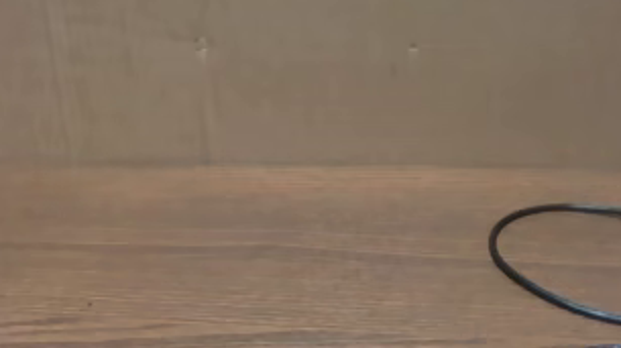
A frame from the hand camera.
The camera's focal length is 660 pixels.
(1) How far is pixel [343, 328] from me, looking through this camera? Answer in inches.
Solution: Pixel [343, 328] has a depth from the camera of 16.0 in.
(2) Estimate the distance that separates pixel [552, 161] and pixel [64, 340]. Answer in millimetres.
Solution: A string stretched from pixel [552, 161] to pixel [64, 340] would measure 445 mm.
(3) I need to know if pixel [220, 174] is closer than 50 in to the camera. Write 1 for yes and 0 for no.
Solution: 1
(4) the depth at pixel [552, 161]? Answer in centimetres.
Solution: In this image, the depth of pixel [552, 161] is roughly 61.3 cm.
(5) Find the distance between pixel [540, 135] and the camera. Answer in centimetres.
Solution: The distance from the camera to pixel [540, 135] is 60.5 cm.
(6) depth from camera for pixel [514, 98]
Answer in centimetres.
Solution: The camera sees pixel [514, 98] at a depth of 59.4 cm.
